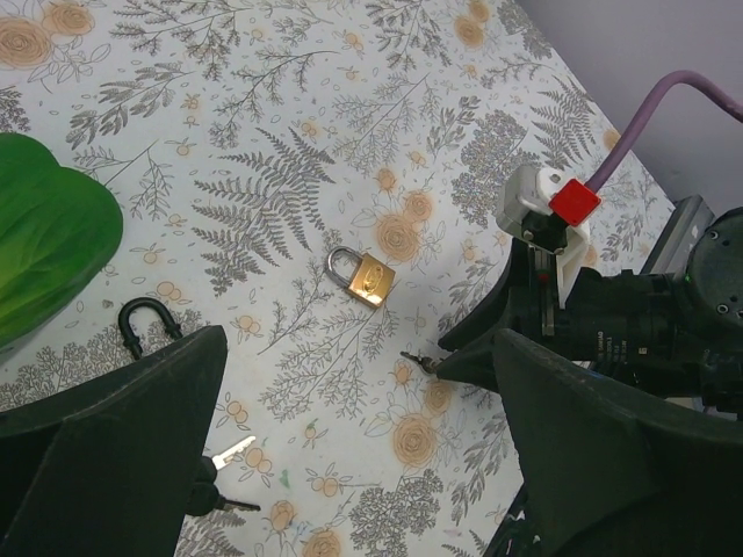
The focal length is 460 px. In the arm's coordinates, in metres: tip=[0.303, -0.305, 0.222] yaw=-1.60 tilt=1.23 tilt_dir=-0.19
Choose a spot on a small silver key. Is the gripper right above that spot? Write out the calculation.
Small silver key: at (223, 458)
Where the gripper would land: (240, 386)
Offset right in the image ≈ -0.006 m
Offset up in the image ≈ -0.048 m
Image right, in the arm's axes = (cos(yaw), sin(yaw)) = (cos(-1.60), sin(-1.60)) = (-0.029, -1.000)
Image up, in the arm's axes = (-sin(yaw), cos(yaw)) = (1.000, -0.029)
Move = offset right × image right + offset up × image up = -0.006 × (-0.029, -1.000) + (-0.048) × (1.000, -0.029) = (-0.048, 0.007) m
Target = tip + move = (0.303, -0.305) + (-0.048, 0.007) = (0.255, -0.298) m
Distance to move = √((-0.048)² + 0.007²) = 0.049 m
Lined up (within 0.02 m)? 0.049 ≥ 0.02, so no
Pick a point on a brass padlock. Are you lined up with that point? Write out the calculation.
Brass padlock: at (369, 283)
Where the gripper would land: (240, 386)
Offset right in the image ≈ 0.094 m
Offset up in the image ≈ 0.085 m
Image right, in the arm's axes = (cos(yaw), sin(yaw)) = (cos(-1.60), sin(-1.60)) = (-0.029, -1.000)
Image up, in the arm's axes = (-sin(yaw), cos(yaw)) = (1.000, -0.029)
Move = offset right × image right + offset up × image up = 0.094 × (-0.029, -1.000) + 0.085 × (1.000, -0.029) = (0.082, -0.096) m
Target = tip + move = (0.303, -0.305) + (0.082, -0.096) = (0.385, -0.401) m
Distance to move = √(0.082² + (-0.096)²) = 0.126 m
Lined up (within 0.02 m)? 0.126 ≥ 0.02, so no
